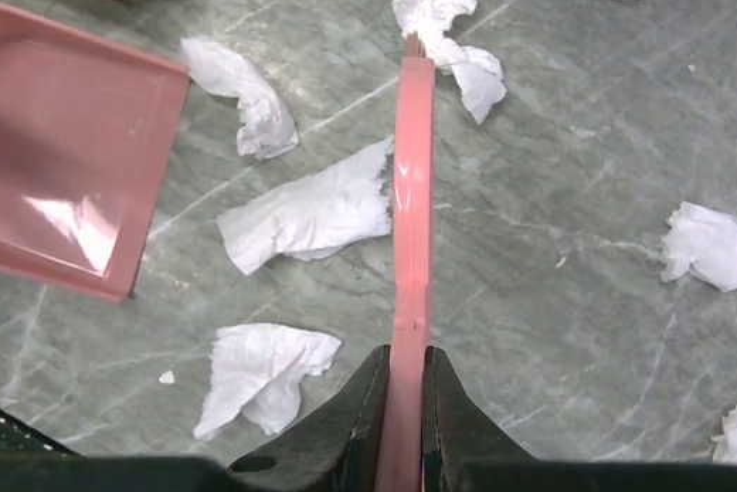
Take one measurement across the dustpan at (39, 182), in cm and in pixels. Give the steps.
Real size ≈ 14.8 cm
Opposite edges: (15, 273), (80, 31)
Apparent size = √((80 - 15)² + (273 - 31)²) = 251 px
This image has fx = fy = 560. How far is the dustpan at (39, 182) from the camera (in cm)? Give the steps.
Distance = focal length × real size / apparent size = 560 × 14.8 / 251 = 33.0 cm
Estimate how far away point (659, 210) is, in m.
0.374
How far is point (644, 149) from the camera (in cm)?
36.7
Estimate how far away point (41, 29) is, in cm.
31.7
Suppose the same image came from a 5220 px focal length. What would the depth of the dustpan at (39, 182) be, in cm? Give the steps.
Distance = focal length × real size / apparent size = 5220 × 14.8 / 251 = 307.8 cm
